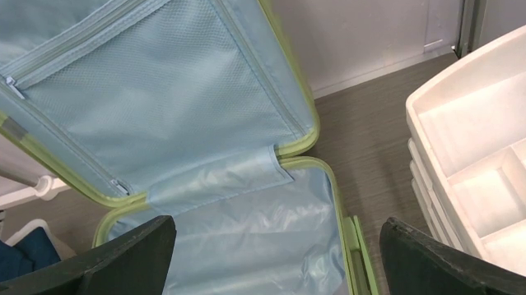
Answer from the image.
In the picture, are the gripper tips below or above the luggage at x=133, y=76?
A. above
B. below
B
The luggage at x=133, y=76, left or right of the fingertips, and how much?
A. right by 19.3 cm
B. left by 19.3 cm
B
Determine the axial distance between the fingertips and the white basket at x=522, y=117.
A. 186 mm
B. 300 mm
A
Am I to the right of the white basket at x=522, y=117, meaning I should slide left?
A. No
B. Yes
A
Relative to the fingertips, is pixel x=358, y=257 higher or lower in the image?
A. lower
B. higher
A
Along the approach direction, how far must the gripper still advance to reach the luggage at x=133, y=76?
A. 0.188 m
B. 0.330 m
B
